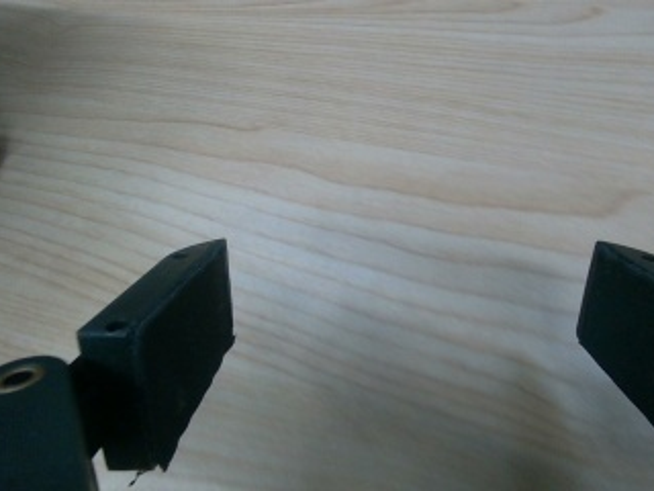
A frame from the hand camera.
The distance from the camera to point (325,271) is 5.4 in.
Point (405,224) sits 5.6 in from the camera.
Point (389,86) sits 6.9 in from the camera.
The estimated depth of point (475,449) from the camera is 4.2 in.
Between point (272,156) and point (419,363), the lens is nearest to point (419,363).
